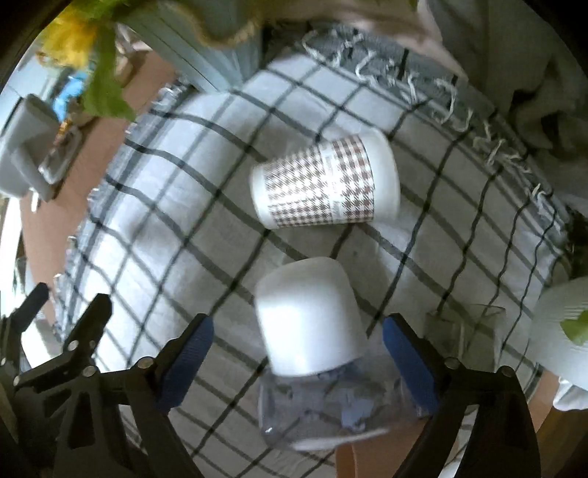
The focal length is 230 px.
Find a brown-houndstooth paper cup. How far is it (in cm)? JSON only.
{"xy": [323, 184], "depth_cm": 13.6}
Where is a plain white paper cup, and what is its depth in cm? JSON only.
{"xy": [307, 320], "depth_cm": 12.1}
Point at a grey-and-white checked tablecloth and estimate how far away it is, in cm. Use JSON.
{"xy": [191, 206], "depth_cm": 20.0}
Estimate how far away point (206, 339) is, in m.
0.097
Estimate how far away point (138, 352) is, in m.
0.188
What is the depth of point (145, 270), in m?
0.196
